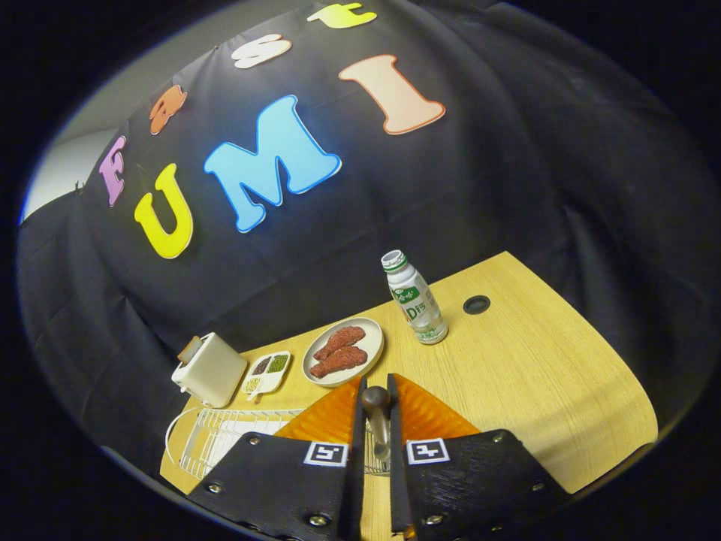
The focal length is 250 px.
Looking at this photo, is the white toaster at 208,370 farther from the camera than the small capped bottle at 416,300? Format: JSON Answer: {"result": true}
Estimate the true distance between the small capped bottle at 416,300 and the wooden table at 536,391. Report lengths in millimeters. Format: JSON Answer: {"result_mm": 230}
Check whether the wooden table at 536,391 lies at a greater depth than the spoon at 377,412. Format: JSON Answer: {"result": true}
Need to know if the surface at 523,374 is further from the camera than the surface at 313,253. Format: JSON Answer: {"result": false}
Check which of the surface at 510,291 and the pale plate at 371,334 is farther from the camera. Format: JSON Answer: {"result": "pale plate at 371,334"}
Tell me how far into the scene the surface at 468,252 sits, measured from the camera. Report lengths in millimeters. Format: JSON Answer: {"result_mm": 582}
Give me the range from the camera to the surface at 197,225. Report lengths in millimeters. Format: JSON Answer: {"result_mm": 625}
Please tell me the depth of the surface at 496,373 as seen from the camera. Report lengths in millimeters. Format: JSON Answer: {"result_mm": 272}
